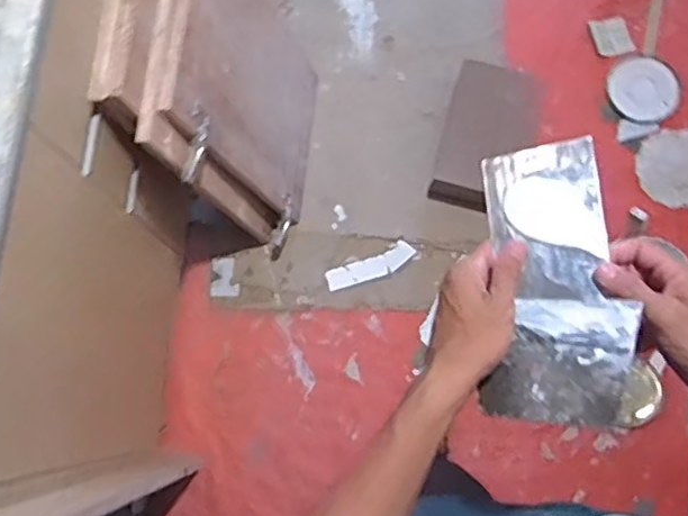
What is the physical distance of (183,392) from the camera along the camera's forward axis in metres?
1.443

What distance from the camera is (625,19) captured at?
1.713 m

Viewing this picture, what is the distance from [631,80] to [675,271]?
1.261 metres

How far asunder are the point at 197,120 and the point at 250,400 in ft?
2.133

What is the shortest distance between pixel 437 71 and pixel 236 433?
0.933 m

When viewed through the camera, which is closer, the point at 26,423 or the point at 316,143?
the point at 26,423

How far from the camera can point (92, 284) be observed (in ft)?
3.749

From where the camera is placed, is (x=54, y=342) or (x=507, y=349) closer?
(x=507, y=349)

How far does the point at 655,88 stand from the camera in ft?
5.384

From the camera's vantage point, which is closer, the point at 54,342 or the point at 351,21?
the point at 54,342

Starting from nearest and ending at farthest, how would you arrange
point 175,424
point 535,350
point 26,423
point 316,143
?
point 535,350 → point 26,423 → point 175,424 → point 316,143

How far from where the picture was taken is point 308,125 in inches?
63.22

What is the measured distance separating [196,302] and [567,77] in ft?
3.271

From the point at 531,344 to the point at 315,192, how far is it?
114.0 cm

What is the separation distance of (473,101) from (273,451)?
0.885m

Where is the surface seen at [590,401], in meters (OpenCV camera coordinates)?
(0.179, 0.104, 0.509)

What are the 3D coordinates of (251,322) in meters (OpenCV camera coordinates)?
(-0.200, 0.138, 1.521)

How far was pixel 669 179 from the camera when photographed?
5.287 feet

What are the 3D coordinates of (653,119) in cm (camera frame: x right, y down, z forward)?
(72.4, -32.3, 162.4)

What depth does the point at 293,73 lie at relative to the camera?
1476 millimetres

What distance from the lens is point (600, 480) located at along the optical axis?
1457 mm

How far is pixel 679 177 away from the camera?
1.606m

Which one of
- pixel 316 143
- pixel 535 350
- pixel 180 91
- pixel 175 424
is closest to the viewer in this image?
pixel 535 350
